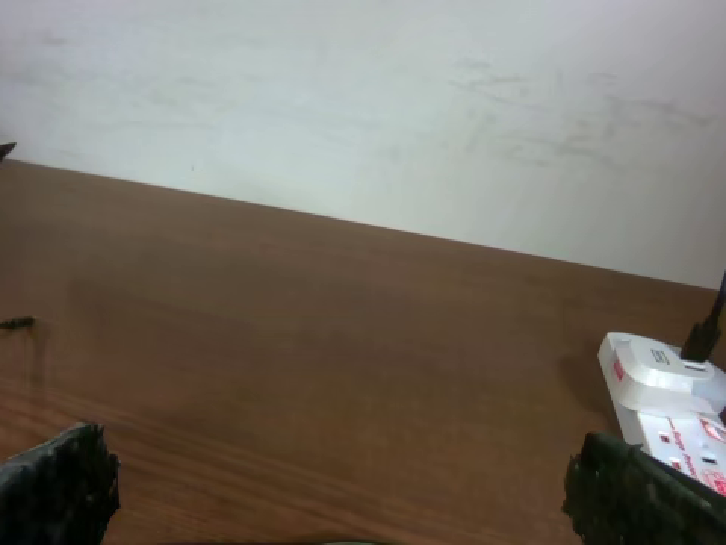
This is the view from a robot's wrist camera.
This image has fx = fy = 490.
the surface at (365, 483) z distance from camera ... 29.4 cm.
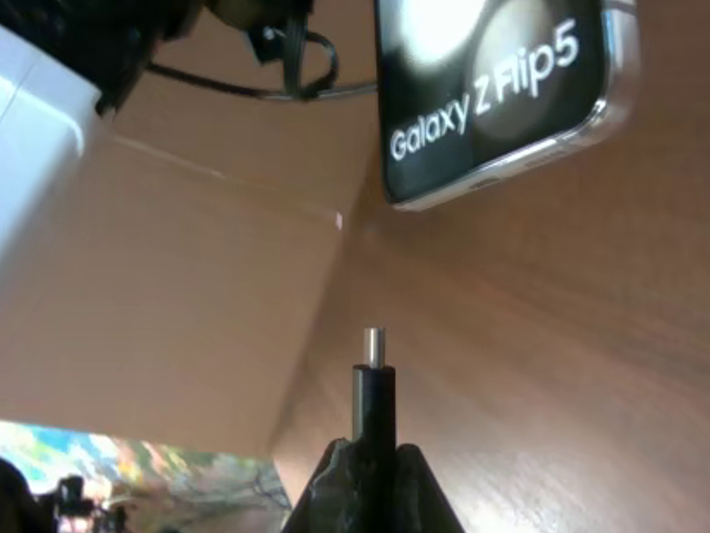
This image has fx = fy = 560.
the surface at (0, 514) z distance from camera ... 25.6 cm.
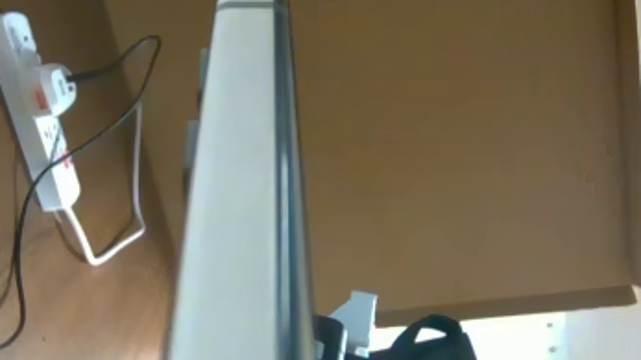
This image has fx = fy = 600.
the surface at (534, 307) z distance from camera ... 105.4 cm.
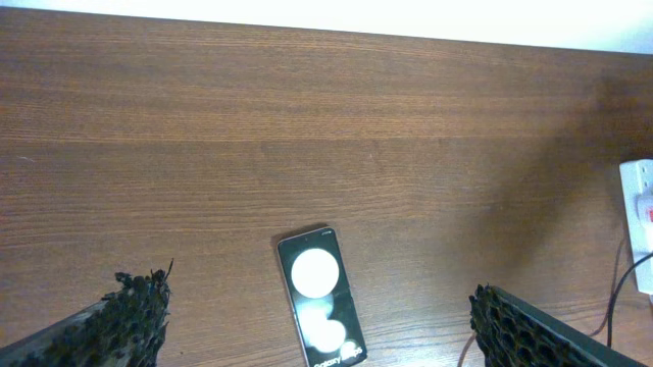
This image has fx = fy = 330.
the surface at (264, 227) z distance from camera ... 38.6 cm.
